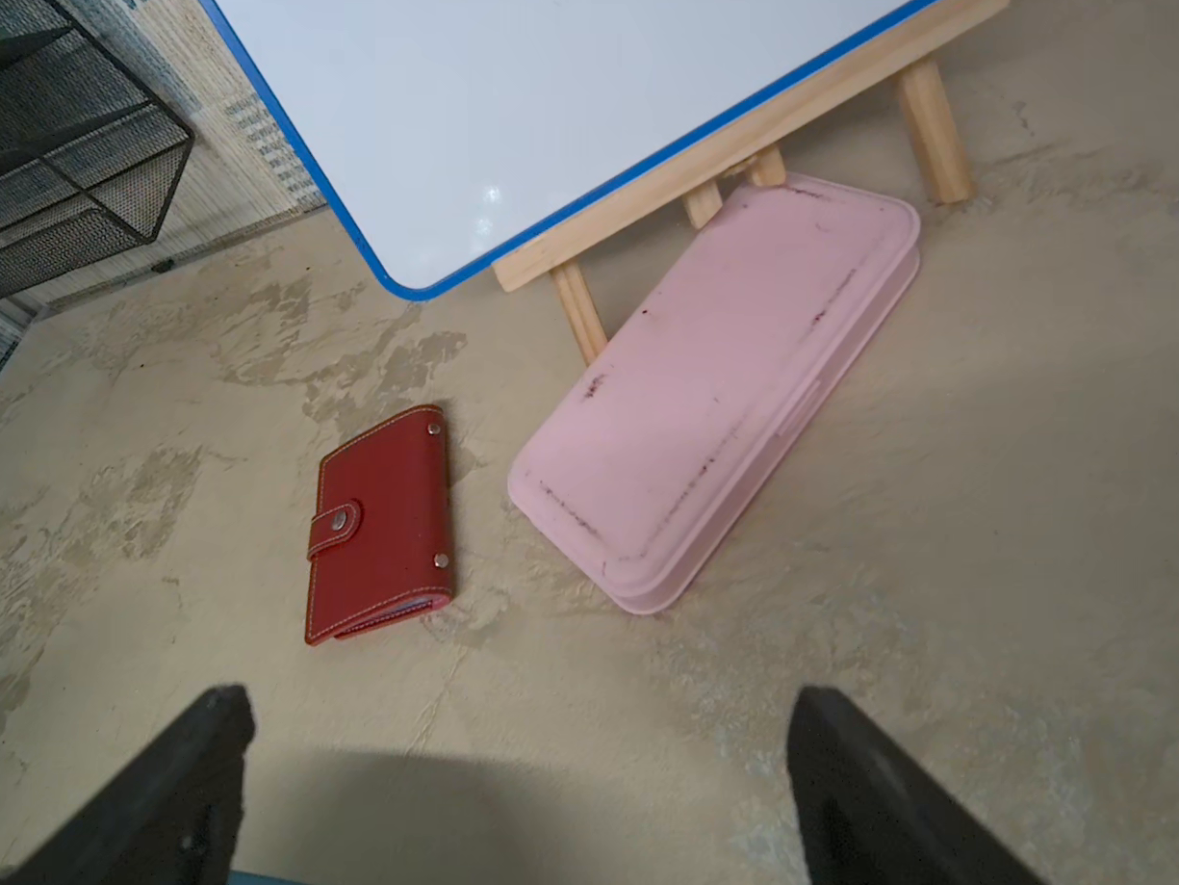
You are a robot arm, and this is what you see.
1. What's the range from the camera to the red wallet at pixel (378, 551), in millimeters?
324 mm
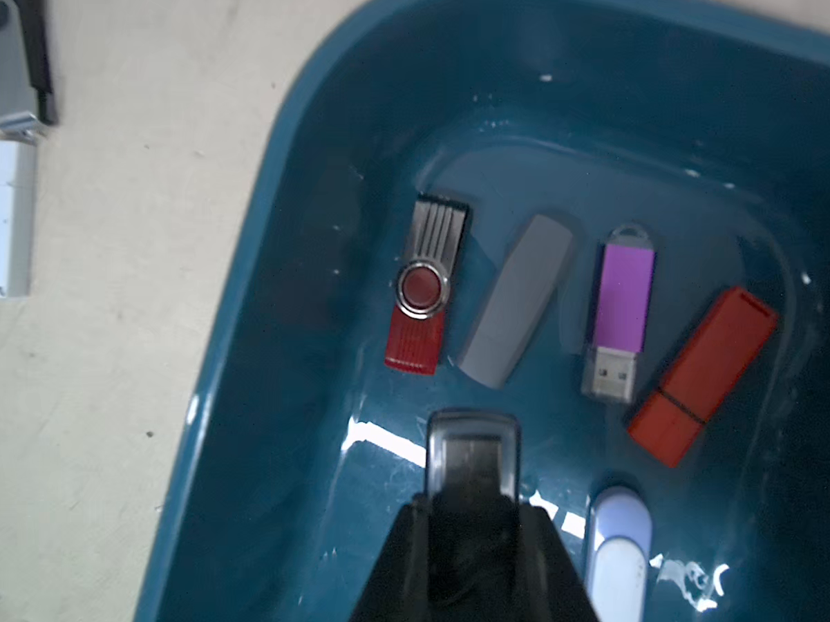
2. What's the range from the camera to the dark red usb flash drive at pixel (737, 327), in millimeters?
147 mm
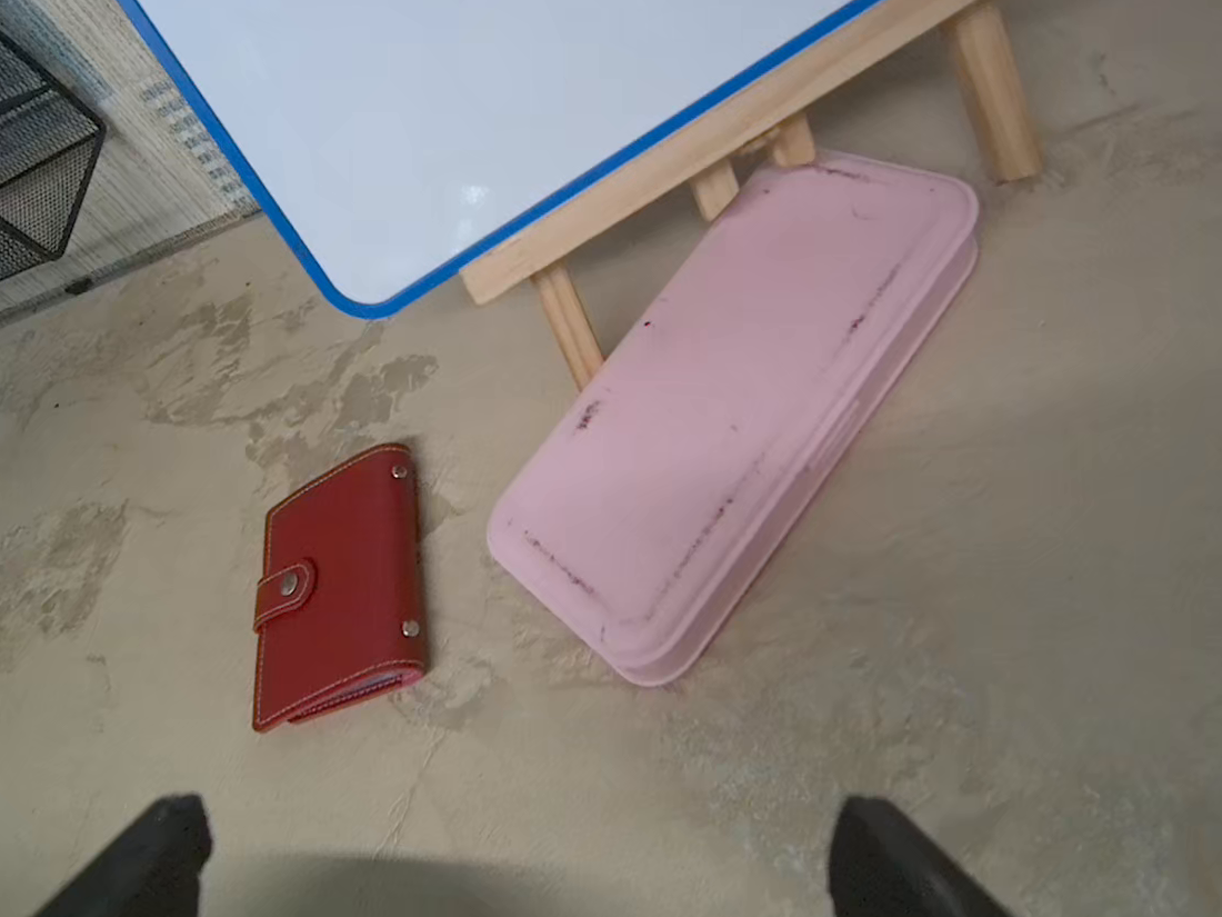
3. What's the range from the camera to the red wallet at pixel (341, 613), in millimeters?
315 mm
